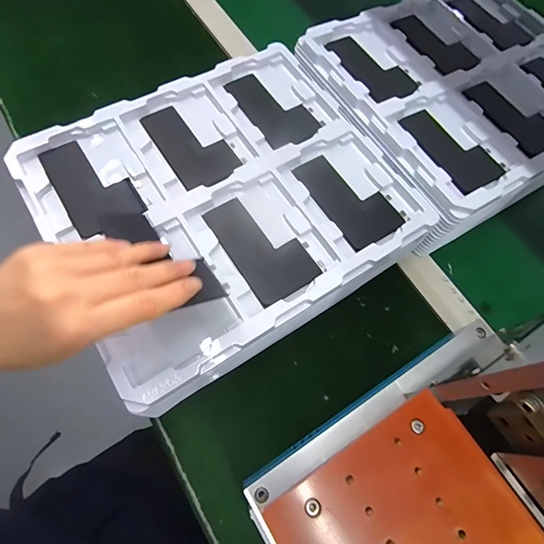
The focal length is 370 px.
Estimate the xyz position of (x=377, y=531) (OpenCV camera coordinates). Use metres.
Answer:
(0.063, 0.155, 0.221)

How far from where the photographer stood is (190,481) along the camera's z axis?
320 millimetres

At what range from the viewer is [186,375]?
0.278 meters

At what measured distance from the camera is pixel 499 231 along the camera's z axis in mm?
455

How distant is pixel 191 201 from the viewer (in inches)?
13.35

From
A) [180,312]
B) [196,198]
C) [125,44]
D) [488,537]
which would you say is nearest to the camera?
[488,537]

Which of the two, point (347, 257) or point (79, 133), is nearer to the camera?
point (347, 257)

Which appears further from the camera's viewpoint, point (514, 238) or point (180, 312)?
point (514, 238)

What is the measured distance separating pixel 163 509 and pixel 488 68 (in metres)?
0.603

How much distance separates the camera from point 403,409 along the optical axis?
0.251 m

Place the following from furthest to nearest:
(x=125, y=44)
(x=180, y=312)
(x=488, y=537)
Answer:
(x=125, y=44)
(x=180, y=312)
(x=488, y=537)

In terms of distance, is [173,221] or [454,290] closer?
[173,221]

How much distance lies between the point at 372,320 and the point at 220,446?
0.637ft

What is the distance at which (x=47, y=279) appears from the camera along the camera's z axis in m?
0.203

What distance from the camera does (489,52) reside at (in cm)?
45.1

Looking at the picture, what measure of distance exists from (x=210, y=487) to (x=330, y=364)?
0.153 metres

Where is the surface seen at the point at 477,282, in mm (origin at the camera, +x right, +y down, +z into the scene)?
(234, 12, 421)

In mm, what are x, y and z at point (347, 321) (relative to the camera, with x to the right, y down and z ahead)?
(79, 52, 388)

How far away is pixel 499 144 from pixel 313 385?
0.319m

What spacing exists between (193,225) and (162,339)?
0.351 ft

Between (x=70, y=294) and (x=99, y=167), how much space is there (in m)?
0.236

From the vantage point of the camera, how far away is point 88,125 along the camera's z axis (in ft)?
1.202

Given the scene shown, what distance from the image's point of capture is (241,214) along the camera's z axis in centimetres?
34.4
